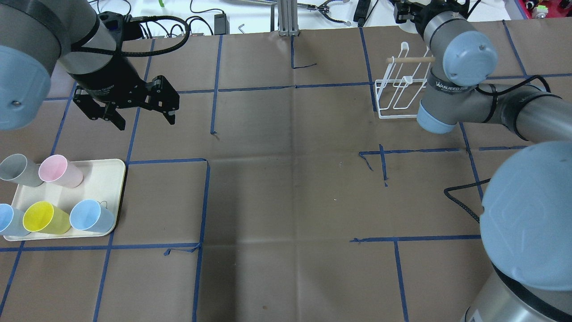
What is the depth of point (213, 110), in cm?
96.1
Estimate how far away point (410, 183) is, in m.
0.834
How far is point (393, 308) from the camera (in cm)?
71.4
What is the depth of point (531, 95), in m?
0.511
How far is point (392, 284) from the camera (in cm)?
73.6
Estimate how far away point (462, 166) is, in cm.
84.1
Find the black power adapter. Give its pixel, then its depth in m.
(221, 23), 1.210 m
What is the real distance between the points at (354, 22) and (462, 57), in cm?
77.9
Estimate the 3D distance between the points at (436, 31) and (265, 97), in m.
0.532
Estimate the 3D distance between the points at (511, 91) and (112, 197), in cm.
95.7
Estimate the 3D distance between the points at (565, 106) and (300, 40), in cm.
77.7
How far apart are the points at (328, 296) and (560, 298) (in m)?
0.542
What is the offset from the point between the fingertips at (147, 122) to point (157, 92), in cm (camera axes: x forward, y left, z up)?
-8.8, -5.5, 3.5
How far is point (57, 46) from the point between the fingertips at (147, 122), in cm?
26.3
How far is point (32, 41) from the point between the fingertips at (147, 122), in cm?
29.3
